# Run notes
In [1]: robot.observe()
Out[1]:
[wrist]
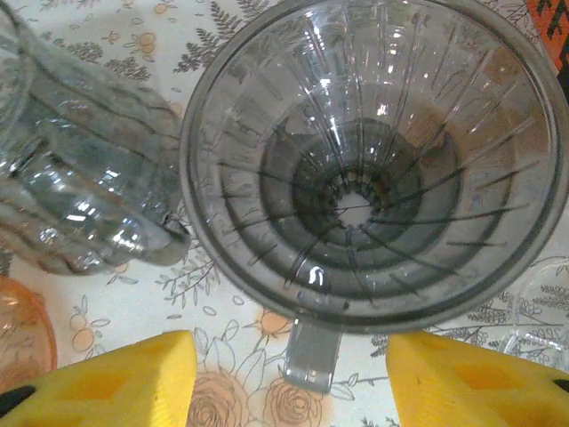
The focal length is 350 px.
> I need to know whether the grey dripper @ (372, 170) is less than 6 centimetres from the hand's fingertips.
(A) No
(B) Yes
(A) No
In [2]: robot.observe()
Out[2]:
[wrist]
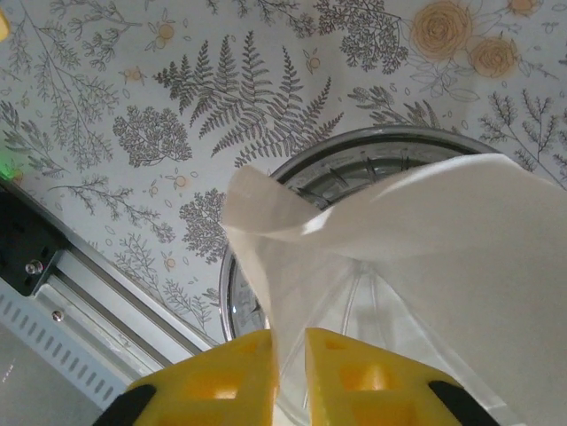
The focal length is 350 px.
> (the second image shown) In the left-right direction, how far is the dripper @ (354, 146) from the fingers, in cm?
Right: 1.9 centimetres
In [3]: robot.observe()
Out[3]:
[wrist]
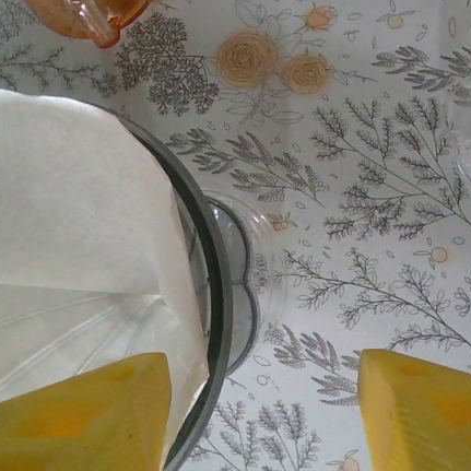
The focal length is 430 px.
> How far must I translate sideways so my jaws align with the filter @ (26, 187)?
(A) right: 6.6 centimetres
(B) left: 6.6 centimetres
(B) left: 6.6 centimetres
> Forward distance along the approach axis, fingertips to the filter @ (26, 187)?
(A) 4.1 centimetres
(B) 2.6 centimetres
(A) 4.1 centimetres
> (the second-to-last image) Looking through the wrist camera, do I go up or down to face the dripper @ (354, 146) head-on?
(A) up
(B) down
(A) up
